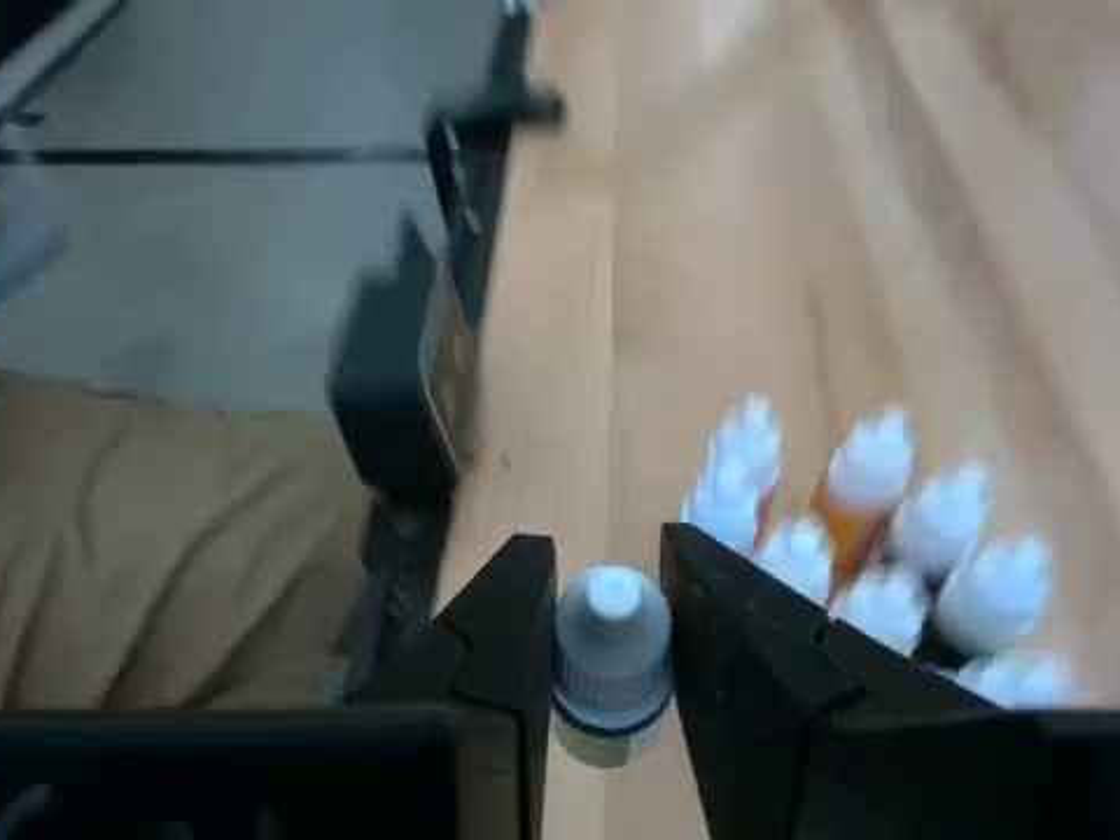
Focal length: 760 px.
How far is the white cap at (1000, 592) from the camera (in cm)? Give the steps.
Actual span ≈ 2.6 cm
Endpoints: (943, 633), (1051, 558)
Span in pixels = sqrt((1051 - 943)^2 + (633 - 558)^2) = 131 px
Depth = focal length * actual span / span in pixels = 760 * 2.6 / 131 = 15.1 cm
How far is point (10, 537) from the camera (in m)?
0.465
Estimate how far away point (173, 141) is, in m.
1.888
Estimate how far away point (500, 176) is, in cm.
32.5
